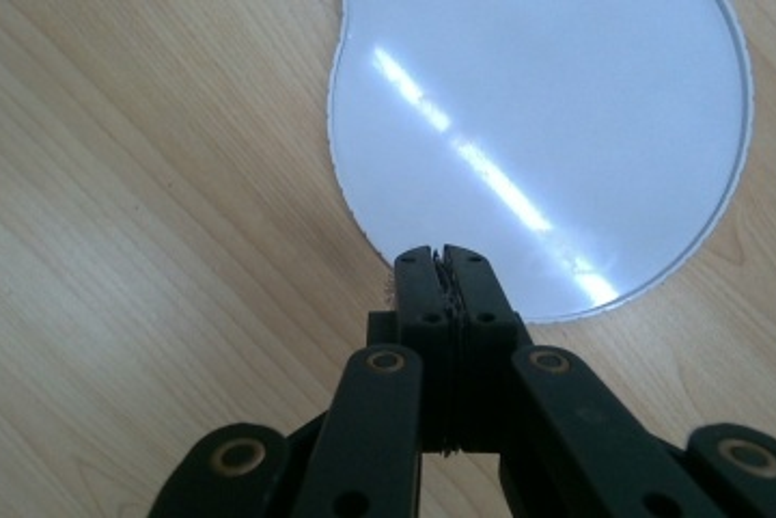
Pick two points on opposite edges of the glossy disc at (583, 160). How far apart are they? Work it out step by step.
Physical span ≈ 16.6 cm
Edge pixels: (335, 160), (742, 160)
Apparent span = 742 - 335 = 407 px
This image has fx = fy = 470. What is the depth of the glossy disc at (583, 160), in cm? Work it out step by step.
Depth = focal length × physical span / apparent span = 470 × 16.6 / 407 = 19.2 cm
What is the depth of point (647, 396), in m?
0.208
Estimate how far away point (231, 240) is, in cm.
20.7
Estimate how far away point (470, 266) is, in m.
0.109
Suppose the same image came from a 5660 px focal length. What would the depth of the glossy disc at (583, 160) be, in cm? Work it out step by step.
Depth = focal length × physical span / apparent span = 5660 × 16.6 / 407 = 230.9 cm
